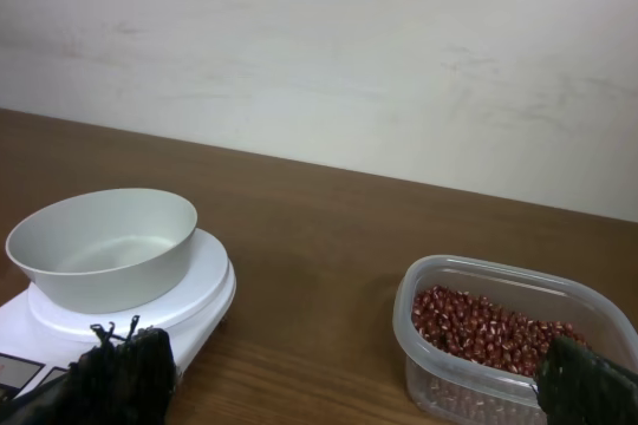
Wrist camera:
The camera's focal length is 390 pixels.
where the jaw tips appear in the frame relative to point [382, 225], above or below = below
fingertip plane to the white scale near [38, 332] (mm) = 135
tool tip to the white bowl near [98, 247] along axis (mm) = 209
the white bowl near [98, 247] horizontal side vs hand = left
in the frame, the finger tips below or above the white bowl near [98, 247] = below
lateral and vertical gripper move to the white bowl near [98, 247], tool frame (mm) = 226 to the left and 91 down
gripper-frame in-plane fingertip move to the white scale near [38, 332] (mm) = 230 to the left and 118 down
